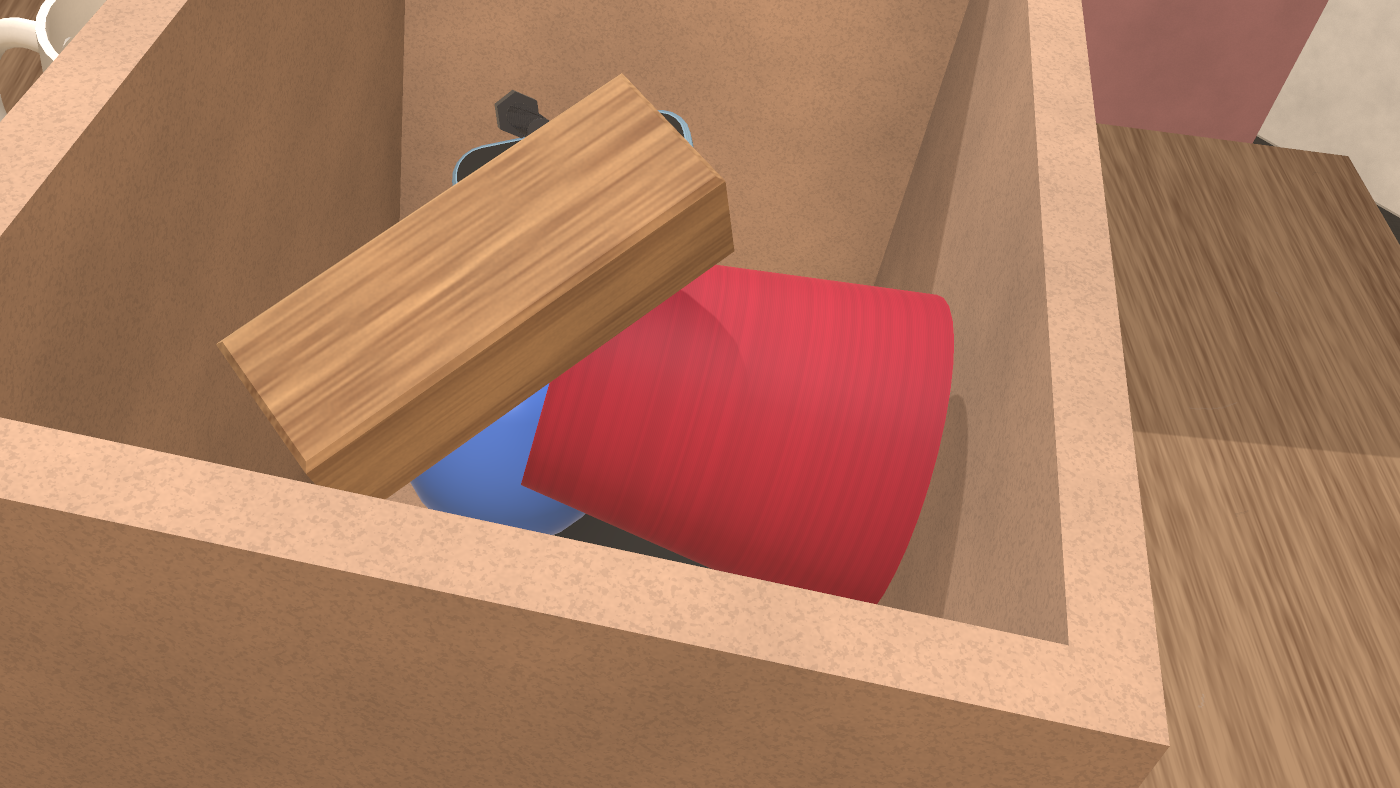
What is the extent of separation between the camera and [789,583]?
313 mm

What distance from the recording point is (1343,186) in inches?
28.59

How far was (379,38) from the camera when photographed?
437 mm

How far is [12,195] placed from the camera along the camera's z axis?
0.235 m

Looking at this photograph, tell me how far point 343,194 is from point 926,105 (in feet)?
0.609

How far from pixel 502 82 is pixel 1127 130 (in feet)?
1.252

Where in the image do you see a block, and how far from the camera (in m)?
(484,294), 0.271 m

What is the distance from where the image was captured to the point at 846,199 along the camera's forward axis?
19.27 inches

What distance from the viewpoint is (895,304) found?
12.42 inches

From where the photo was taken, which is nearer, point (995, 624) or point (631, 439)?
point (995, 624)

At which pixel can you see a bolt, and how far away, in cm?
(518, 114), 41.9 cm

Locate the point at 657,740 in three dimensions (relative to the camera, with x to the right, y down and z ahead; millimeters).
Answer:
(-6, 51, 212)

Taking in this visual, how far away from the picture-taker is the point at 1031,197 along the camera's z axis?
29.2 centimetres

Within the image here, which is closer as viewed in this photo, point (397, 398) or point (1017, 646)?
point (1017, 646)

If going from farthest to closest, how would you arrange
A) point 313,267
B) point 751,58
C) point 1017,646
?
1. point 751,58
2. point 313,267
3. point 1017,646

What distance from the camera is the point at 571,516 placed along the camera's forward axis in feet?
1.201

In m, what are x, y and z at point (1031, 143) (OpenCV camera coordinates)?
(0.070, -0.053, 0.303)

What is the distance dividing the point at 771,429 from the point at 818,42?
0.195 metres

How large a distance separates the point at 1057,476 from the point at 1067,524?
10 millimetres
